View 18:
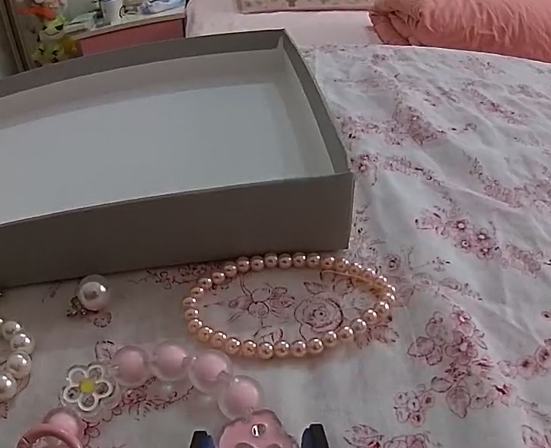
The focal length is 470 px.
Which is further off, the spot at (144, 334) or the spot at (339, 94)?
spot at (339, 94)
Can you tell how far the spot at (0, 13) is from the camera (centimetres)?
183.4
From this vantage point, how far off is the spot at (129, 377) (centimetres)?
14.0
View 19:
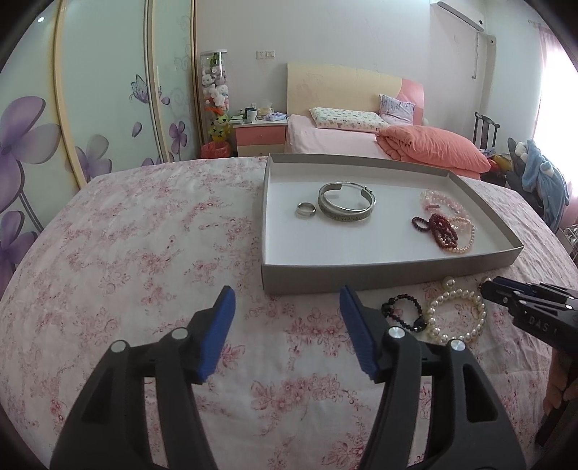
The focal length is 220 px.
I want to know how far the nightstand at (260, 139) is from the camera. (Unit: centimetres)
181.5
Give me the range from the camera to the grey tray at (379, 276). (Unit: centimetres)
15.8
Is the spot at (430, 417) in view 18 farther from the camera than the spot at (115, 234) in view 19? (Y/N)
N
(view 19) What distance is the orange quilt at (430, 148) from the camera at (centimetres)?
98.5
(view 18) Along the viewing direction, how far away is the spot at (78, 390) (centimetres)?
13.7
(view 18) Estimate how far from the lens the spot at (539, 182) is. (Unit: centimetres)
22.5
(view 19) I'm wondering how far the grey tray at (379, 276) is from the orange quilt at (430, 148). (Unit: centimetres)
121.6
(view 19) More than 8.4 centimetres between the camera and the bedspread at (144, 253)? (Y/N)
Y
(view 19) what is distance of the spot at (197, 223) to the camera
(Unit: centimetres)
23.5
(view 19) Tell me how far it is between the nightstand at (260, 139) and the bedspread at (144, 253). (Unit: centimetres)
183.9
